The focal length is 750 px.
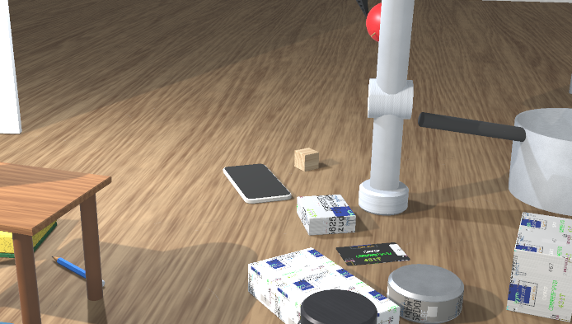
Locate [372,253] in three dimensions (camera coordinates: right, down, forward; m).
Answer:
(0.115, 0.121, 0.995)

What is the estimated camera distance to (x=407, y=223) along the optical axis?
109.1cm

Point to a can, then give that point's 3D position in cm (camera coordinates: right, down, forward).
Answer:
(426,293), at (15.4, 14.5, 82.6)

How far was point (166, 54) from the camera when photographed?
2.238 m

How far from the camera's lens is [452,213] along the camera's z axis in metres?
1.129

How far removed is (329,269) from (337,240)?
0.165 metres

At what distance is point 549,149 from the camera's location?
1119mm

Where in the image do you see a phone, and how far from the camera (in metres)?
[256, 184], 1.208 metres

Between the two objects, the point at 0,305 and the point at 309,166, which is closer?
the point at 0,305

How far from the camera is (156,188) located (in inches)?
47.45

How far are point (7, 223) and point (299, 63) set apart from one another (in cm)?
151.7

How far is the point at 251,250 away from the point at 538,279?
363 millimetres

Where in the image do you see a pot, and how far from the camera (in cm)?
(551, 160), 112.1 cm

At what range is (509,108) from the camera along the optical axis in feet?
5.616

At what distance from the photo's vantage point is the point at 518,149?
1176 mm

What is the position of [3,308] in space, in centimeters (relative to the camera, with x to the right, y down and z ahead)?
(-32.1, 16.7, 84.3)

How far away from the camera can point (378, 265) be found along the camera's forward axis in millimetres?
965

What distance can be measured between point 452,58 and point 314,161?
108.2 centimetres

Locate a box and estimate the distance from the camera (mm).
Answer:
(325,214), 1050 mm
